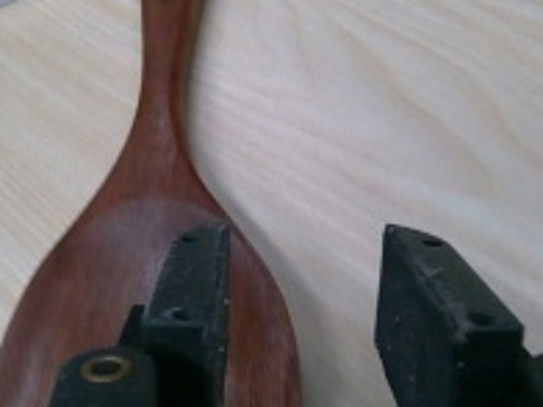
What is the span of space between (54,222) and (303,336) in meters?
0.079

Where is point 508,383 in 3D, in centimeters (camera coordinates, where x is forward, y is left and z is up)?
(7.2, -2.8, -2.1)

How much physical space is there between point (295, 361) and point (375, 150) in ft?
0.209

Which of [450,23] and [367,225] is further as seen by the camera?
[450,23]

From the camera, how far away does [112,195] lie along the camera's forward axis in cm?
16.6

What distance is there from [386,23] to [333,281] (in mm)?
84

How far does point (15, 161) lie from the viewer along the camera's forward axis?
0.183 m

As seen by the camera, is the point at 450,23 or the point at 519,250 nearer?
the point at 519,250

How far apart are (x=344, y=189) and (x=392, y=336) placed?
0.245 ft

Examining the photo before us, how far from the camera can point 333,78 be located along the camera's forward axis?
18.2 centimetres

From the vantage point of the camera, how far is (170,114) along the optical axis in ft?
0.565

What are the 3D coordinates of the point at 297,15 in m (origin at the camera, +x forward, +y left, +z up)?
(0.194, -0.008, 0.060)

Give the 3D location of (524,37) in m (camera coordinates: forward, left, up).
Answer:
(0.180, -0.074, 0.048)

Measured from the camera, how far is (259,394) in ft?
0.449

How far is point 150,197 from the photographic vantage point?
163 millimetres

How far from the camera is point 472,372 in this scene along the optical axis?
2.80 inches

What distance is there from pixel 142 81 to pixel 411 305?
12.0cm

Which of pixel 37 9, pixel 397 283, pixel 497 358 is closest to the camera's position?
pixel 497 358

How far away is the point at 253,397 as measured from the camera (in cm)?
13.7

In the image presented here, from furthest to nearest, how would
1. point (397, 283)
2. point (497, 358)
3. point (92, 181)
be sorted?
1. point (92, 181)
2. point (397, 283)
3. point (497, 358)

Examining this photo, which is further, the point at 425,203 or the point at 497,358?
the point at 425,203

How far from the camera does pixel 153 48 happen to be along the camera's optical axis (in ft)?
0.598

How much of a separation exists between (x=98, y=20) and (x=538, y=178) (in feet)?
0.481
